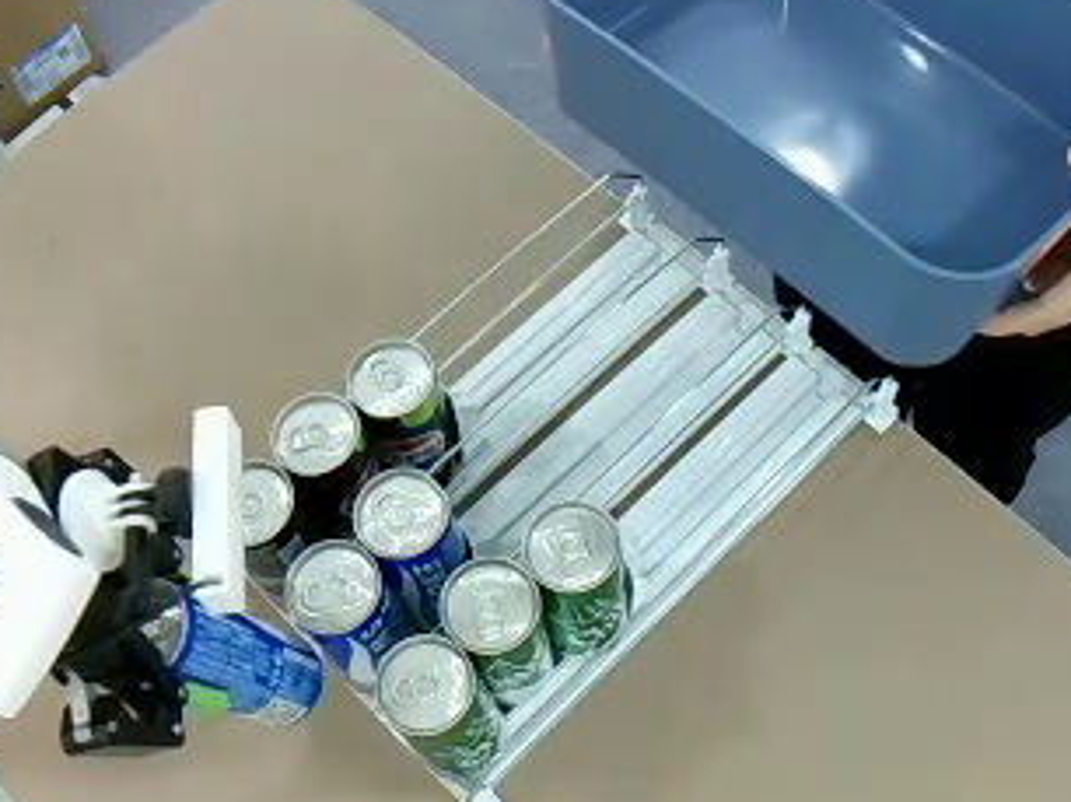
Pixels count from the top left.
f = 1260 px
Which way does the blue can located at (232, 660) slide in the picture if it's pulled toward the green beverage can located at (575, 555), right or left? right
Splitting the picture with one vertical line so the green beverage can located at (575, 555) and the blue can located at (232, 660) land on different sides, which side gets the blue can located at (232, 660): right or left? left
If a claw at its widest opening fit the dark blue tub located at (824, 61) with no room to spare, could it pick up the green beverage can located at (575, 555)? yes
